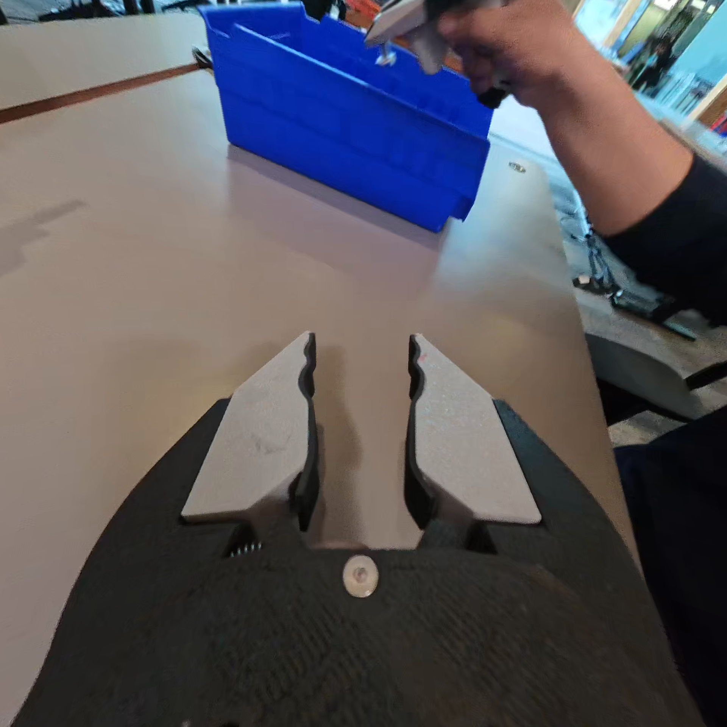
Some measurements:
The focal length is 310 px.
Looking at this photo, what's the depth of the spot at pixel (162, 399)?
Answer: Roughly 0.174 m.
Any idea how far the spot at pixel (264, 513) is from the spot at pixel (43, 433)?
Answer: Roughly 0.162 m.
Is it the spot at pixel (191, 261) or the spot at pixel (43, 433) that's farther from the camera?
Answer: The spot at pixel (191, 261).
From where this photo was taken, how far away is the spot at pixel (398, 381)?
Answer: Roughly 0.224 m.
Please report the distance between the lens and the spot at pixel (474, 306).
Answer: Roughly 0.299 m.
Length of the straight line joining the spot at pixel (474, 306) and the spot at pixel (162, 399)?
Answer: Roughly 0.267 m.
